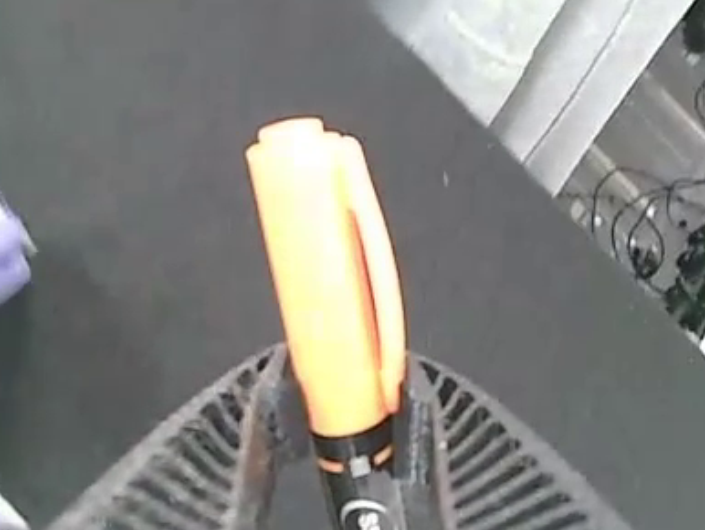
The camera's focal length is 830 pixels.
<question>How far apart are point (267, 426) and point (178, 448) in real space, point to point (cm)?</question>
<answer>1.5 centimetres.</answer>
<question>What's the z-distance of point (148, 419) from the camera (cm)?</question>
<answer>31.4 centimetres.</answer>
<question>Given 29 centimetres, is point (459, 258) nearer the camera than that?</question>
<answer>Nope.</answer>
